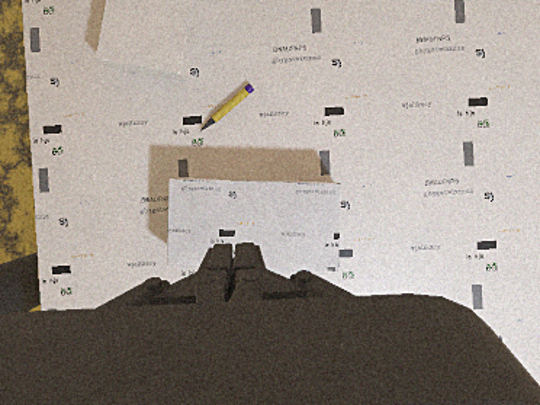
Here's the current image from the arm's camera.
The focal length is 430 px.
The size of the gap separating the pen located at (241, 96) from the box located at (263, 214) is 5.8 cm.
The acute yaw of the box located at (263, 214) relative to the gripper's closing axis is 4°.
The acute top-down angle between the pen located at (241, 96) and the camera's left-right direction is 41°.
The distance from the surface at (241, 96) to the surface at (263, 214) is 15.3 cm.
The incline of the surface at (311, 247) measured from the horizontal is 0°.
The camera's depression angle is 86°.
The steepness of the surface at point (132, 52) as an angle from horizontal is 0°.
